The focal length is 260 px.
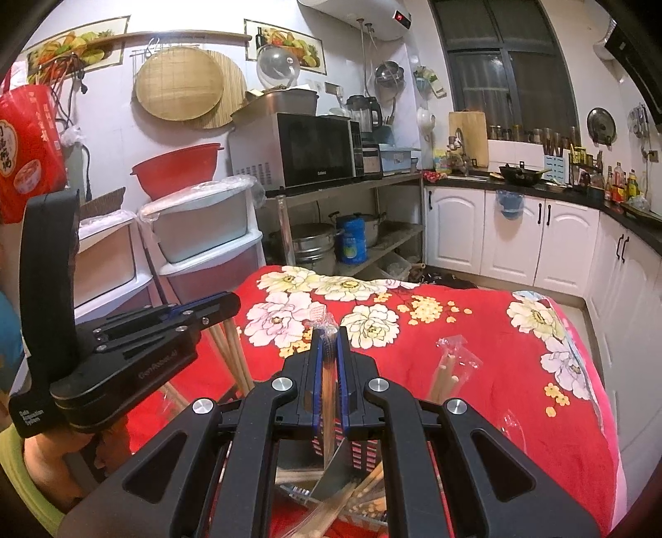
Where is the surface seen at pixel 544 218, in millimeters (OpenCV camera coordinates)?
(1272, -316, 1068)

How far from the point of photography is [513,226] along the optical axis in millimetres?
1230

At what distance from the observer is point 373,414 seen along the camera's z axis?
0.228ft

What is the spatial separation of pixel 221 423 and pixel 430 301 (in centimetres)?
47.5

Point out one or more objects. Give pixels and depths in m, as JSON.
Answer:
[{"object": "slotted metal holder", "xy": [356, 449], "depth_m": 0.187}, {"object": "floral cloth", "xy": [476, 331], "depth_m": 0.379}]

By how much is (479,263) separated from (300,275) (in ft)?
4.514

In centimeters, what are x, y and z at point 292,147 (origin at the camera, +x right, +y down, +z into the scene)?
(-11.6, -40.1, 74.8)

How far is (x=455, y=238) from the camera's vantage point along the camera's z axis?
1541 millimetres

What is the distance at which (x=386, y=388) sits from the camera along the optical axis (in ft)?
0.251

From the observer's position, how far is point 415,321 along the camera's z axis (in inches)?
16.87

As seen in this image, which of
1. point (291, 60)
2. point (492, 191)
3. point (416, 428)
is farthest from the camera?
point (492, 191)

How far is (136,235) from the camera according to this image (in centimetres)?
51.9

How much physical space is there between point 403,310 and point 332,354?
0.375 meters

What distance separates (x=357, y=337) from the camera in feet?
1.363

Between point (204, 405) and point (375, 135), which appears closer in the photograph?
point (204, 405)

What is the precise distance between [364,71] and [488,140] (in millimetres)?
1091

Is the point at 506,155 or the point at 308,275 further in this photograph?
the point at 506,155

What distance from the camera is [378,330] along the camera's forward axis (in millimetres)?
421
